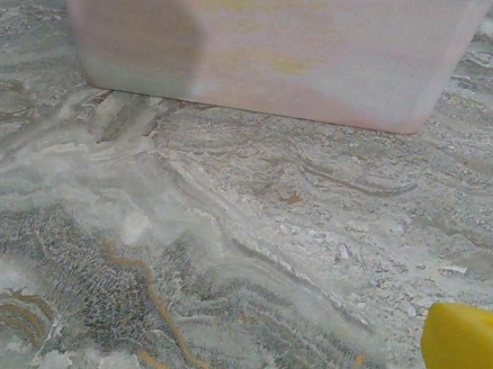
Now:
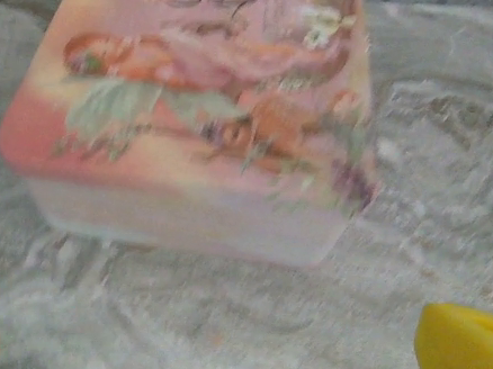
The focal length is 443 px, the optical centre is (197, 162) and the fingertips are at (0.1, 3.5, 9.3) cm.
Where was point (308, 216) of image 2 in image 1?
out of view
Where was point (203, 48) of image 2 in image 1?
out of view
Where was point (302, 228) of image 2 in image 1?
[414, 30]
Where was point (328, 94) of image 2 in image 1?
out of view
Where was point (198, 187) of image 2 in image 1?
out of view
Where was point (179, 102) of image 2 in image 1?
out of view
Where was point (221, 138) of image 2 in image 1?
out of view
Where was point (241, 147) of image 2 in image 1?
out of view
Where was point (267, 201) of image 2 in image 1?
out of view
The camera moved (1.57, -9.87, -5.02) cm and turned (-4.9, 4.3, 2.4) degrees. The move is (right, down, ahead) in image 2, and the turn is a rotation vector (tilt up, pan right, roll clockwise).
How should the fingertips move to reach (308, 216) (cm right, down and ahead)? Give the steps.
Match in image 1: out of view, so can't triangulate
Depth ≈ 20.0 cm
Right of the camera = (x − centre x) × depth / focal length = (308 − 197) × 20.0 / 443 = 5.0 cm
Down from the camera = (y − centre y) × depth / focal length = (216 − 162) × 20.0 / 443 = 2.4 cm
From the fingertips = (right, down, depth) − fingertips = (5.0, 2.4, 20.0) − (0.1, 3.5, 9.3) = (4.9, -1.1, 10.7) cm
If I closed now, would that point be between the fingertips? no
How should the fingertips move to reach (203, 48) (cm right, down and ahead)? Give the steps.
Match in image 1: out of view, so can't triangulate
Depth ≈ 24.0 cm
Right of the camera = (x − centre x) × depth / focal length = (203 − 197) × 24.0 / 443 = 0.3 cm
Down from the camera = (y − centre y) × depth / focal length = (48 − 162) × 24.0 / 443 = -6.2 cm
From the fingertips = (right, down, depth) − fingertips = (0.3, -6.2, 24.0) − (0.1, 3.5, 9.3) = (0.2, -9.7, 14.7) cm
If I closed now, would that point be between the fingertips? no
